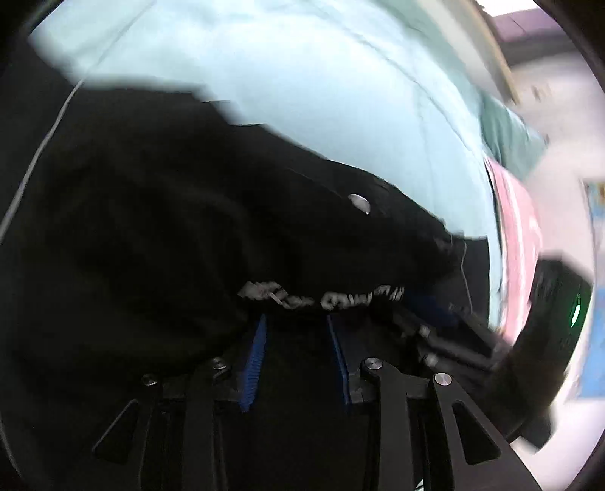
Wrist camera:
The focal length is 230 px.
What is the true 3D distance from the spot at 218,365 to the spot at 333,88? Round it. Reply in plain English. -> Looks like 24 centimeters.
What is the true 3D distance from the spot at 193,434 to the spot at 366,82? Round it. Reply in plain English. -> Looks like 34 centimeters.
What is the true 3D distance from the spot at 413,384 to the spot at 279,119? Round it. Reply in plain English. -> Looks like 18 centimeters.
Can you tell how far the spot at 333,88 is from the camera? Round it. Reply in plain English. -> Its depth is about 19 centimeters.
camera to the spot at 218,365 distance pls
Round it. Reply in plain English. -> I'd say 7 centimeters.
